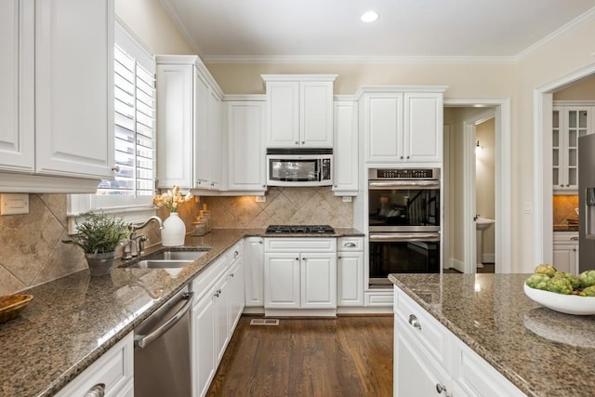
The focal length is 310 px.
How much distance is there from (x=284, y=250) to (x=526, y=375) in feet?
8.79

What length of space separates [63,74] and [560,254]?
16.1ft

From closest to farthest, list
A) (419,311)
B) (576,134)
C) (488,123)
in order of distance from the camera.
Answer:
(419,311), (576,134), (488,123)

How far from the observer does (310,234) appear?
3277 millimetres

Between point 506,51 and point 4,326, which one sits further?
point 506,51

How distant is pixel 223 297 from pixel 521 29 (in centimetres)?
379

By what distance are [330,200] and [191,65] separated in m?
2.14

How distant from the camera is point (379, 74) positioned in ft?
12.5

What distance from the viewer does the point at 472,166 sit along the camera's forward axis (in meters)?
4.81

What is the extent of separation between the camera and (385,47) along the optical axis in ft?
11.6

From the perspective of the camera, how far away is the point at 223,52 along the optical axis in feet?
12.0

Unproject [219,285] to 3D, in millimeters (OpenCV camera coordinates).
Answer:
(-563, 634, 2277)

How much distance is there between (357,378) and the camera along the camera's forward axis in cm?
227

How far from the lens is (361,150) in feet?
11.4

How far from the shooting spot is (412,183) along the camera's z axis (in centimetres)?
329

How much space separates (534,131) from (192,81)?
3580mm

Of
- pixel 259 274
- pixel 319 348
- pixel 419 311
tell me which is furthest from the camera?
pixel 259 274

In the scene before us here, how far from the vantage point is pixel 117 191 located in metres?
1.99

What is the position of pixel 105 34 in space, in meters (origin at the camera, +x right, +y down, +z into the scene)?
(-0.84, -0.72, 1.37)

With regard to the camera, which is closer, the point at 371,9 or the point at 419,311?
the point at 419,311

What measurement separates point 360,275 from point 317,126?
5.52ft

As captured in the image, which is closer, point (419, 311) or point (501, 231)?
point (419, 311)

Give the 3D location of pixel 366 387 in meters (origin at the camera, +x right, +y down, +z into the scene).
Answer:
(0.48, 1.30, 2.17)
